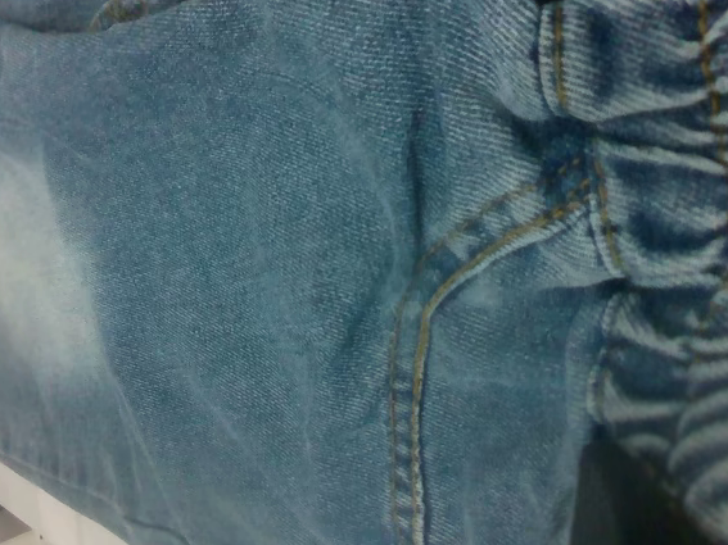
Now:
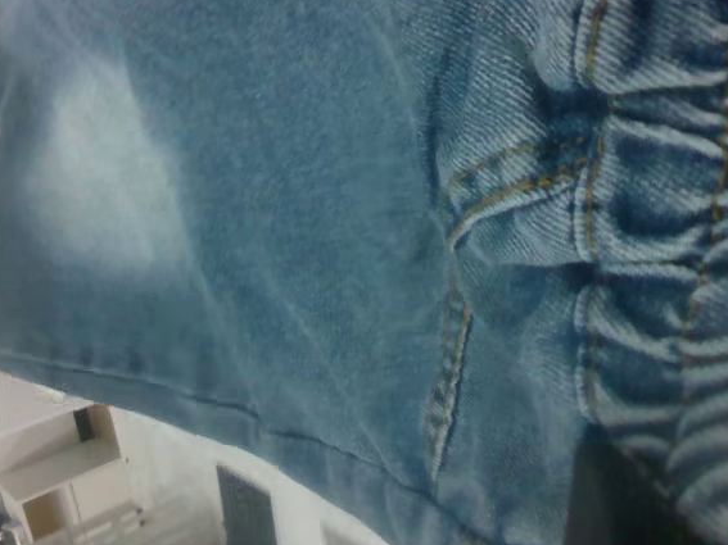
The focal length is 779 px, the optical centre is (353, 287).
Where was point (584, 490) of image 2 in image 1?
on the gripper
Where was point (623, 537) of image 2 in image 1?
on the gripper
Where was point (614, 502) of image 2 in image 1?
on the gripper
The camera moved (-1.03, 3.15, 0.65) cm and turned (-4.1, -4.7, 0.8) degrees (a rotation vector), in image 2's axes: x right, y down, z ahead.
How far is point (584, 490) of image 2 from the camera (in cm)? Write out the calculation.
Same point in image 1: it moves with the camera, so can't triangulate
Depth by eye ≈ 11.5 cm
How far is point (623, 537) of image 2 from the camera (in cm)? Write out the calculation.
Same point in image 1: it moves with the camera, so can't triangulate
Depth by eye ≈ 9.4 cm
